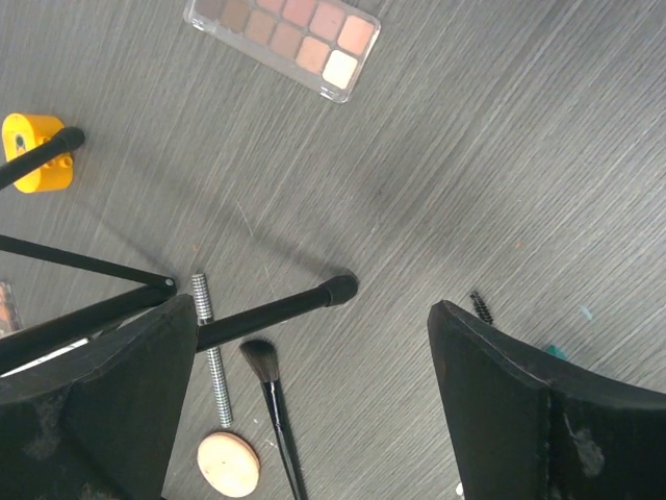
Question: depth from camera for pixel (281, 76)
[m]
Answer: 0.299 m

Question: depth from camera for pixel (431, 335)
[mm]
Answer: 147 mm

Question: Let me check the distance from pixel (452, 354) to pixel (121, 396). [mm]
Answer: 84 mm

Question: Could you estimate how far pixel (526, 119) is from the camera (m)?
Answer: 0.253 m

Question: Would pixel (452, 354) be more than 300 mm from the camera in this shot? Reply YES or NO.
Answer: NO

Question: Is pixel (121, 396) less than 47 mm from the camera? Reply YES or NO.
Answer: NO

